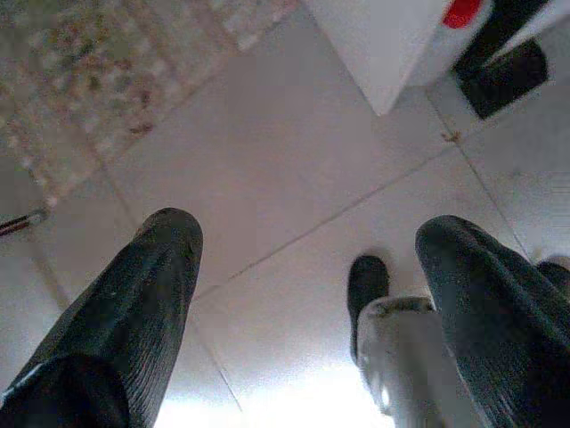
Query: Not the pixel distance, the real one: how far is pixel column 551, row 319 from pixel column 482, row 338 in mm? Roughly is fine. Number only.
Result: 15
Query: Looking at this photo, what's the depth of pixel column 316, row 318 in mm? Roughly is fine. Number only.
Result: 660
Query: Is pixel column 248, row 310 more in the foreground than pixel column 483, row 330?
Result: No.
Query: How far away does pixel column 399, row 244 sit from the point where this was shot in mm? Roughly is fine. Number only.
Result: 633
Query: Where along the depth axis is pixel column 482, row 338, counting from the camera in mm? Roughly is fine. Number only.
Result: 72
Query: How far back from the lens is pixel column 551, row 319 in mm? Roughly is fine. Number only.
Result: 60
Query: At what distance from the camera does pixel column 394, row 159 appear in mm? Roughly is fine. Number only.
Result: 633
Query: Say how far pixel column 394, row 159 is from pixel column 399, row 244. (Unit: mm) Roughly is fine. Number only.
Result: 149
